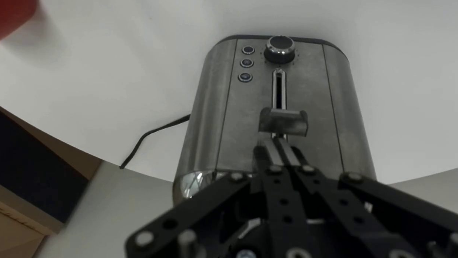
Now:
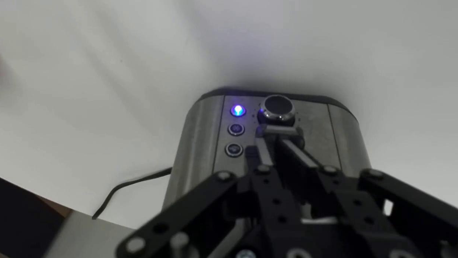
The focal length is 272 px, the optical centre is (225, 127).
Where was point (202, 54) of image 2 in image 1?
[217, 5]
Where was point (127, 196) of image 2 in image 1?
[153, 143]
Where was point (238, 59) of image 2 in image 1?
[246, 9]
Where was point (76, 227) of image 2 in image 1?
[100, 190]
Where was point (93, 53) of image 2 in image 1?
[126, 10]
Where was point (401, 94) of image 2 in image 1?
[382, 33]
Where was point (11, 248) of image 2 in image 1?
[47, 207]
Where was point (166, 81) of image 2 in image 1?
[186, 32]
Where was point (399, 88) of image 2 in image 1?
[381, 28]
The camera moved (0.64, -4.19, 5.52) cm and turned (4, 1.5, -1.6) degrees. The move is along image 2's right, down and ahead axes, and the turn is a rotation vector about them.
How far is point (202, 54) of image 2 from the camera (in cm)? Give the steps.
Same point in image 1: (217, 5)
Lens distortion: small
Without the rotation = (217, 5) rotated by (-4, -1.5, 1.6) degrees = (213, 27)
Parallax in y = 27 - 54 = -27 px
Pixels from centre = 27 - 127 = -100 px
Depth = (focal length · move down - pixels from centre · move ahead) / parallax = (272 · (-4.19) - (-100) · 5.52) / (-27) = (-1139.68 - (-552)) / (-27) = -587.68 / (-27) = 21.8 cm
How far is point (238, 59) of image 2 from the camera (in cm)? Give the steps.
Same point in image 1: (246, 9)
Lens distortion: small
Without the rotation = (246, 9) rotated by (-4, -1.5, 1.6) degrees = (241, 32)
Parallax in y = 32 - 59 = -27 px
Pixels from centre = 32 - 127 = -95 px
Depth = (focal length · move down - pixels from centre · move ahead) / parallax = (272 · (-4.19) - (-95) · 5.52) / (-27) = (-1139.68 - (-524.4)) / (-27) = -615.28 / (-27) = 22.8 cm
